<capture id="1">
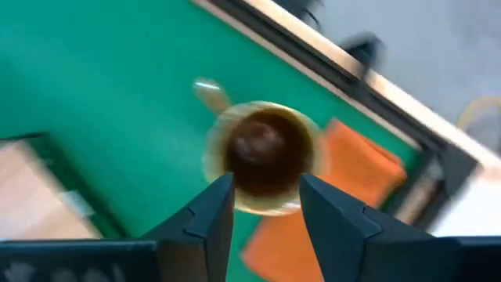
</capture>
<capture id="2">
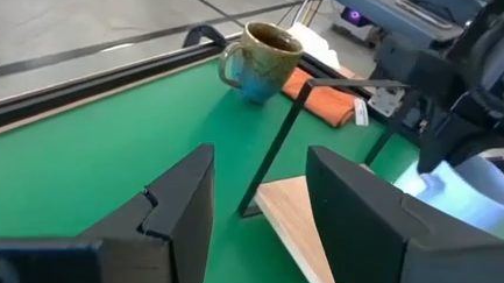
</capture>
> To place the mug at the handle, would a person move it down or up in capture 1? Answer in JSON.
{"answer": "up"}
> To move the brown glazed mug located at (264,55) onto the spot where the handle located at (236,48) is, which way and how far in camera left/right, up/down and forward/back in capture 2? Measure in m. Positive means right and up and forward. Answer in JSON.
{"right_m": -0.041, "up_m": 0.013, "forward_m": 0.018}
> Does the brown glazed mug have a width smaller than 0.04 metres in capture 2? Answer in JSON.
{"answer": false}
